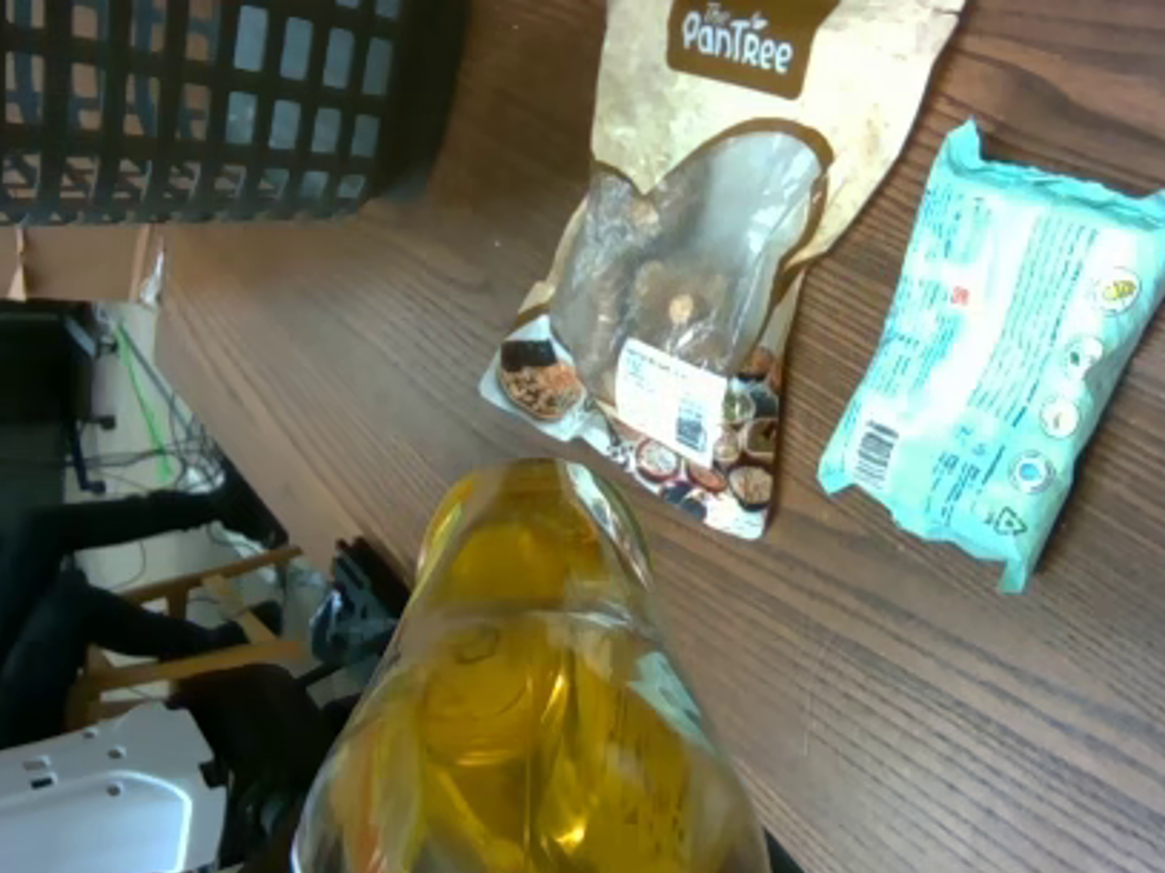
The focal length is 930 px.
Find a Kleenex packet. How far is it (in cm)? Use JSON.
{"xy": [1043, 256], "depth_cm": 26.0}
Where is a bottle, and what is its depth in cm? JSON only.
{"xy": [528, 860], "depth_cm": 6.8}
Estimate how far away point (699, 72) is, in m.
0.360
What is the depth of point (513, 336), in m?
0.431
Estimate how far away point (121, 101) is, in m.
0.393
